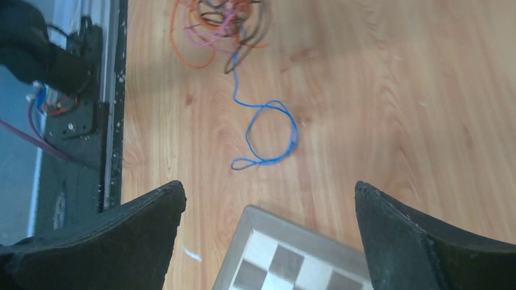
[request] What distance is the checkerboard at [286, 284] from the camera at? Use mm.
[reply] 289
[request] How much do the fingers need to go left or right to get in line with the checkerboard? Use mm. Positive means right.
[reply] +14
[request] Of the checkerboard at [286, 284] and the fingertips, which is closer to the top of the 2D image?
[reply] the fingertips
